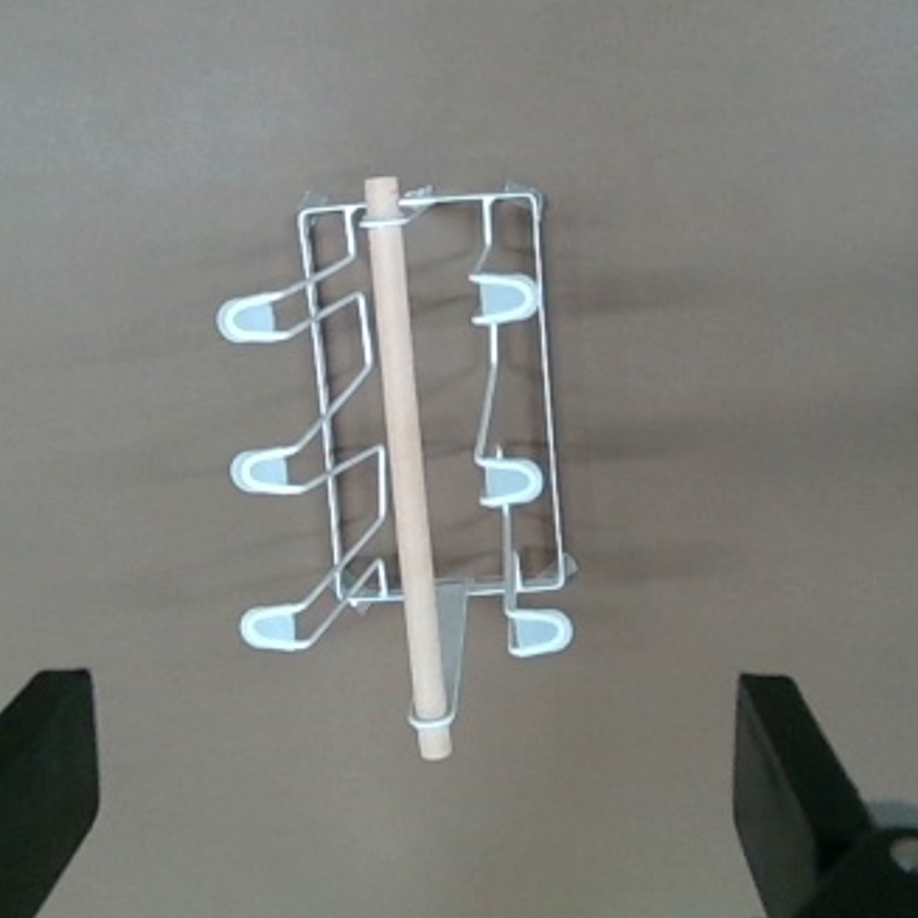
left/right shift for the wooden rod:
0.030 m to the left
tool tip to the wooden rod along axis:
0.280 m
Wrist image vertical direction from the tool axis for the wooden rod:
up
